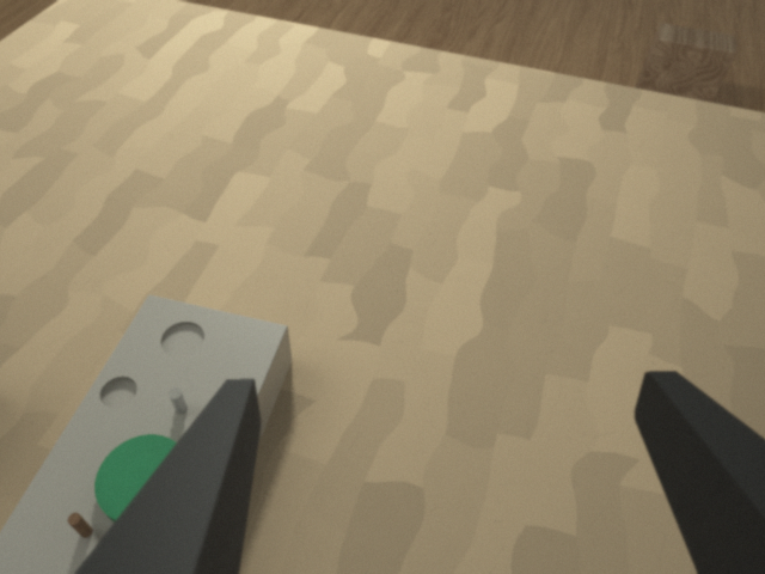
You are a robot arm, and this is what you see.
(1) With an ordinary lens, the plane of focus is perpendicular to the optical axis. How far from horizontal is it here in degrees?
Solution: 40
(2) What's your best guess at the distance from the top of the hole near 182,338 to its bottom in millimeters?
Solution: 4
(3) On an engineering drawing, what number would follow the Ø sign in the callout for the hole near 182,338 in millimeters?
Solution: 26
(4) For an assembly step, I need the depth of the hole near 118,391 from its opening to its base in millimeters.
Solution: 5
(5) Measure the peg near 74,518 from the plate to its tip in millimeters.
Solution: 18
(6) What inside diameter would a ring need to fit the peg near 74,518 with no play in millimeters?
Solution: 6
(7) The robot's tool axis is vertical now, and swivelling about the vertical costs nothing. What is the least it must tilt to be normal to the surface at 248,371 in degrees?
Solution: 0
